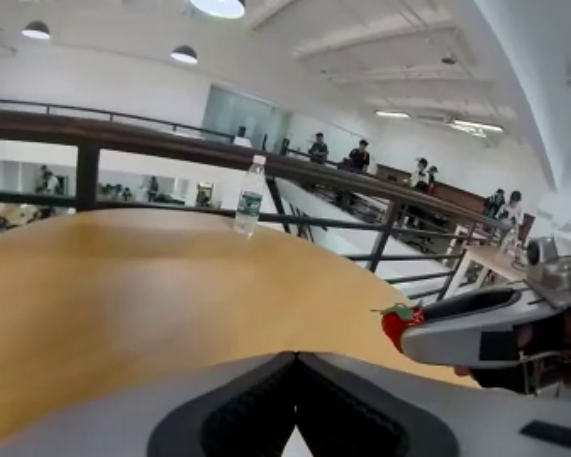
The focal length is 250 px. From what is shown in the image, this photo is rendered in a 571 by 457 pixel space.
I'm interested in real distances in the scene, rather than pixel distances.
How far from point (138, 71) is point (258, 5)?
9.391 ft

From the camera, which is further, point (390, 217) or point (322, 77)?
point (322, 77)

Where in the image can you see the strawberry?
(402, 324)

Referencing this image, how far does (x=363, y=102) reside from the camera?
6.51 meters

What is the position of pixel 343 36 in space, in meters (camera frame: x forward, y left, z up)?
(4.201, -1.099, 3.745)

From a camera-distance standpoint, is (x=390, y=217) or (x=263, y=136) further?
(x=263, y=136)

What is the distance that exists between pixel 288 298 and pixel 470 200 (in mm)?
6565

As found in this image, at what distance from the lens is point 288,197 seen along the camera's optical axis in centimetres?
627.1

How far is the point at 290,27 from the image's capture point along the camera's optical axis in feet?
14.90

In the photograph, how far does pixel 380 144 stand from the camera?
656.2 centimetres

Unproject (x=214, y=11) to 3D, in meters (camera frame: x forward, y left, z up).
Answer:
(1.911, 0.675, 2.026)

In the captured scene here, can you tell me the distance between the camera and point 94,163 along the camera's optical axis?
1.982 ft

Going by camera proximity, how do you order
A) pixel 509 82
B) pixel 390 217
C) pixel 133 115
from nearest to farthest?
1. pixel 390 217
2. pixel 509 82
3. pixel 133 115

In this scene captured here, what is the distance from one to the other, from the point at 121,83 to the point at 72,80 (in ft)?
3.48

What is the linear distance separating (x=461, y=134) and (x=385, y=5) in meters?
3.93

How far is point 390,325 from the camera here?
0.18 m

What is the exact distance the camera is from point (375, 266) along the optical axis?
1376 mm

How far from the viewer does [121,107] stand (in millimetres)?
4737
